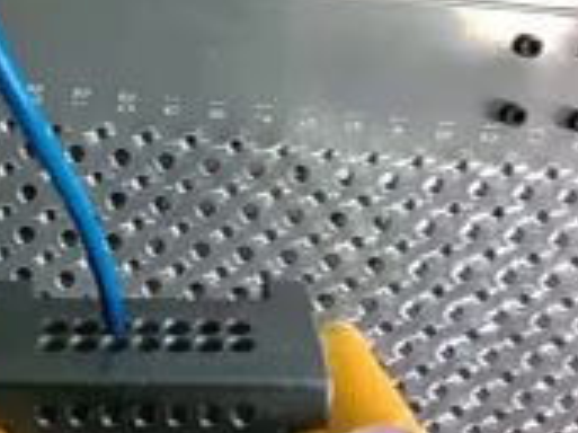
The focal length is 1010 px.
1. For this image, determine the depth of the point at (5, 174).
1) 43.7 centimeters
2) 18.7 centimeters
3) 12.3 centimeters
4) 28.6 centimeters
1)
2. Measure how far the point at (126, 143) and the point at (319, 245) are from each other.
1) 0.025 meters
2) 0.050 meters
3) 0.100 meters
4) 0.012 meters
3)
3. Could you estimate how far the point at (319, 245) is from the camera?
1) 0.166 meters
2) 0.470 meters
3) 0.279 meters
2)
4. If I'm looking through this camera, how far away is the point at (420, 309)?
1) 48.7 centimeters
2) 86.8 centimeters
1)
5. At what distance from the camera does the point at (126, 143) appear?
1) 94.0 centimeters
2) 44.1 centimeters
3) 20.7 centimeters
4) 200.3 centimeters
2)
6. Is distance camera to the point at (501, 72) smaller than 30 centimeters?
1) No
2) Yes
1)
